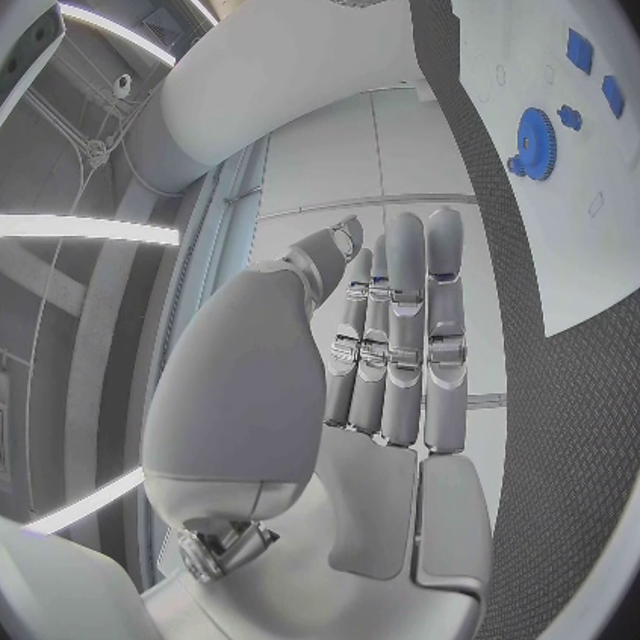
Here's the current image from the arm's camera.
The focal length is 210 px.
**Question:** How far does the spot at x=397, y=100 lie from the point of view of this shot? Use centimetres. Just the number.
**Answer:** 113.2

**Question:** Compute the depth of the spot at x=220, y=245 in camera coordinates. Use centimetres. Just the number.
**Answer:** 166.7

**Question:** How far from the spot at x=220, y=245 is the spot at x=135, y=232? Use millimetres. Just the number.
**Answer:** 834

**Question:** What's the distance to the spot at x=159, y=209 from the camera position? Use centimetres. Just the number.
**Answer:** 142.4

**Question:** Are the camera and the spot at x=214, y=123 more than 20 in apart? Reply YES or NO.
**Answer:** YES.

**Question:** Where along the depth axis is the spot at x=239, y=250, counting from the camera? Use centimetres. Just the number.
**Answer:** 154.7

